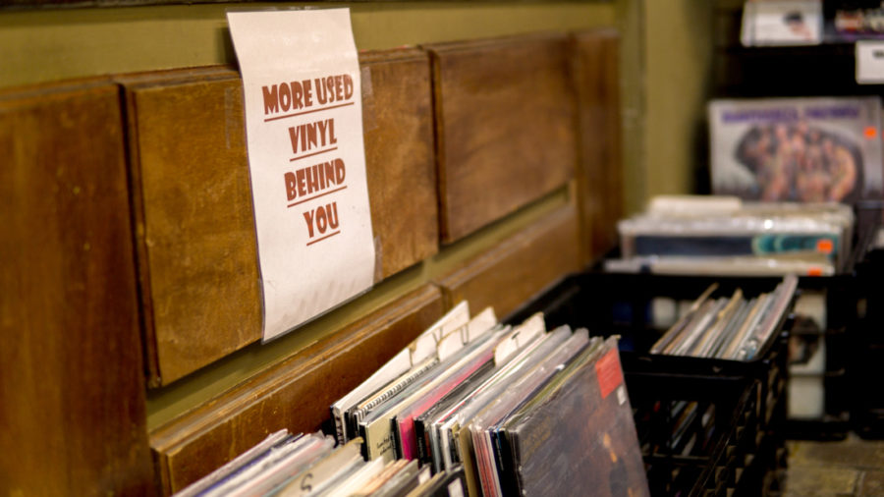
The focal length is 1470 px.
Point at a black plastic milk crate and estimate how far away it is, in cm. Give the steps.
Pixel: (640, 329)
Edge pixels: (546, 290), (786, 366)
Span in pixels = √((786 - 546)² + (366 - 290)²) = 252 px
Physical span ≈ 33.3 cm
Depth = focal length · physical span / span in pixels = 1470 · 33.3 / 252 = 194.2 cm
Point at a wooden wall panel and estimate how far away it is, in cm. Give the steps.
Pixel: (221, 199)
Edge pixels: (141, 264), (430, 102)
Span in pixels = √((430 - 141)² + (264 - 102)²) = 331 px
Physical span ≈ 29.5 cm
Depth = focal length · physical span / span in pixels = 1470 · 29.5 / 331 = 131.0 cm
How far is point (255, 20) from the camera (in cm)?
134.4
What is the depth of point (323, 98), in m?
1.423
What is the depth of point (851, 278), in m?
1.934
